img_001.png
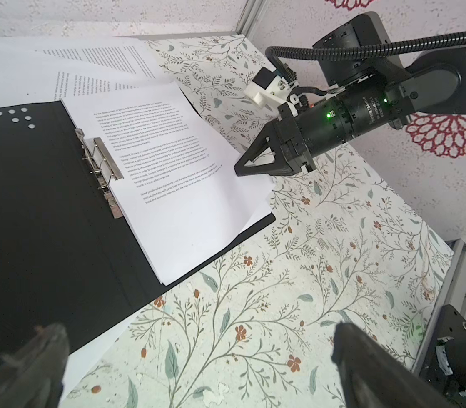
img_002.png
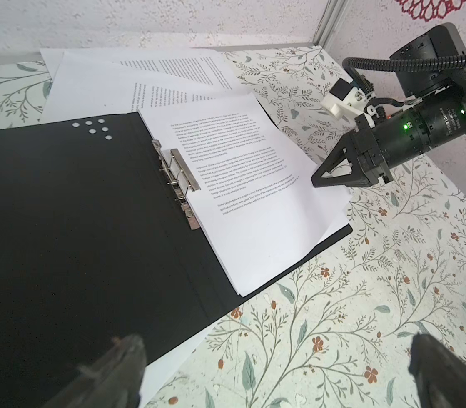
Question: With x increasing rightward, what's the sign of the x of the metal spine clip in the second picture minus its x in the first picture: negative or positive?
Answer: Positive.

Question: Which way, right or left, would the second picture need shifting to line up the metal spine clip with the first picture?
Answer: Left.

